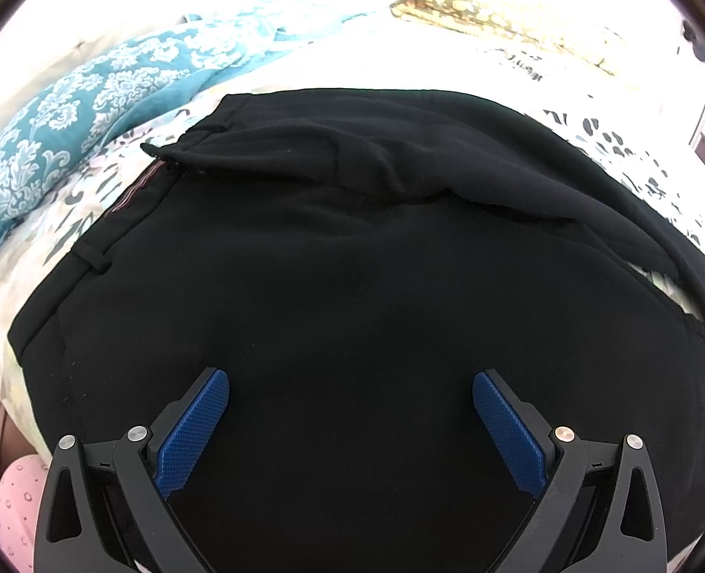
Is the surface at (395, 493) more than 200 millimeters from where the picture was taken?
A) No
B) Yes
A
The surface at (303, 457) vs the surface at (169, 69), which is nearer the lens?
A) the surface at (303, 457)
B) the surface at (169, 69)
A
Where along the depth axis is the surface at (381, 456), counting from the camera?
A) 49 millimeters
B) 27 millimeters
C) 91 millimeters
D) 14 millimeters
C
Estimate the camera's range to the surface at (471, 322).
A) 54 millimeters
B) 225 millimeters
C) 27 millimeters
D) 111 millimeters
D
Is the surface at (357, 431) or is the surface at (379, 261) the farther one from the camera?
A) the surface at (357, 431)
B) the surface at (379, 261)
B
Now find how far the surface at (381, 456) is from the surface at (395, 493). I need it in millimetres.
16 millimeters.
